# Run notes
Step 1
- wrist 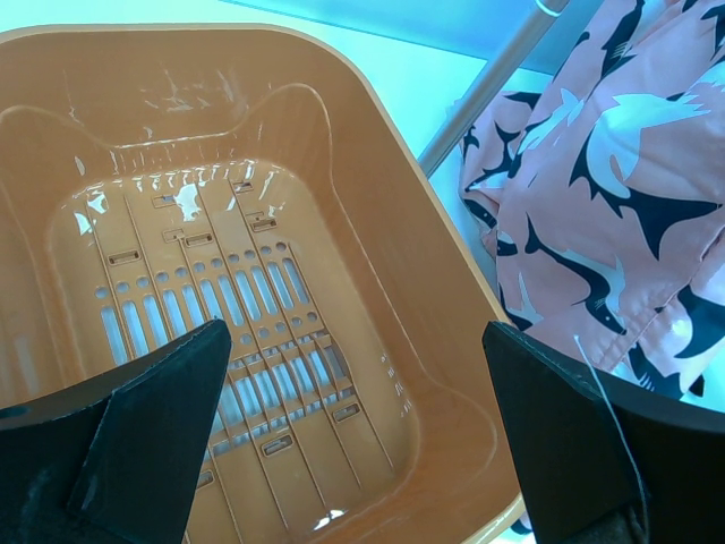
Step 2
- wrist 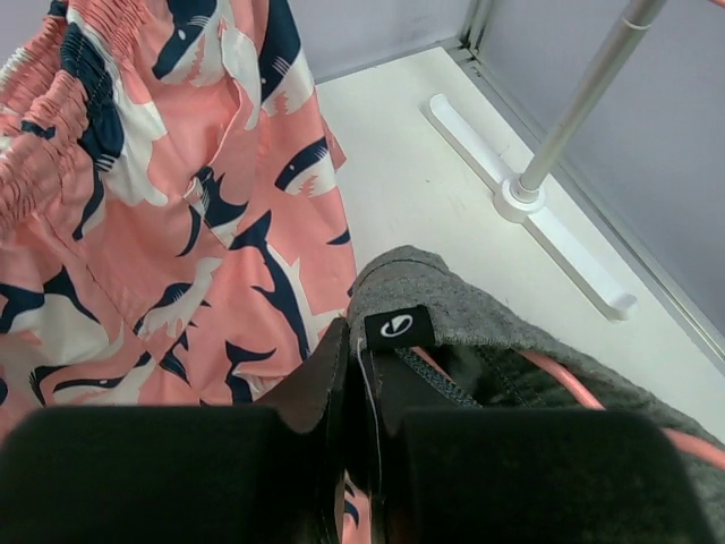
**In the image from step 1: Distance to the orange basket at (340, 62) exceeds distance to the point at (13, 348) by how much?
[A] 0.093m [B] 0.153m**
[A]

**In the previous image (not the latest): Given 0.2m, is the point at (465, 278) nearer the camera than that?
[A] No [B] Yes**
[A]

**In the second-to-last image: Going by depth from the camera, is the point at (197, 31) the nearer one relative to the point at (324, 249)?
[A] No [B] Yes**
[B]

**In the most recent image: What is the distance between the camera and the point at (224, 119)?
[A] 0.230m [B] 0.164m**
[A]

